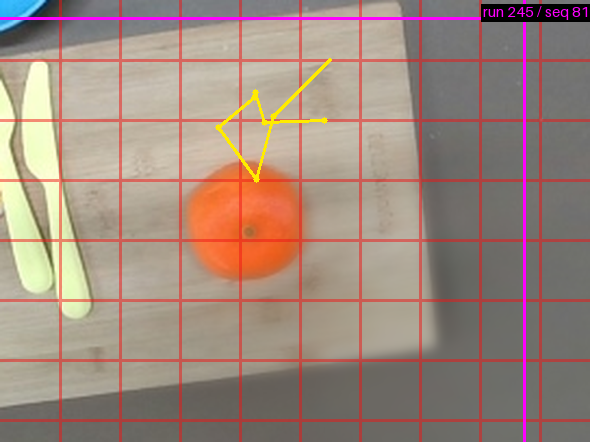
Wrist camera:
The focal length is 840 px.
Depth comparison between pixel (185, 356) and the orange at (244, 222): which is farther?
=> Pixel (185, 356), it's more distant.
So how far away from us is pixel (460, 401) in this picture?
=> Roughly 614 millimeters.
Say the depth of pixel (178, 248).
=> That's 559 millimeters.
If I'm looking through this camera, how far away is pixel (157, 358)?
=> Maybe 577 millimeters.
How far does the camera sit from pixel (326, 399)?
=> 606 millimeters, roughly.
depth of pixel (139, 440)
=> Estimated at 602 millimeters.
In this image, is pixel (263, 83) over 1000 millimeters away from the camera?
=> No.
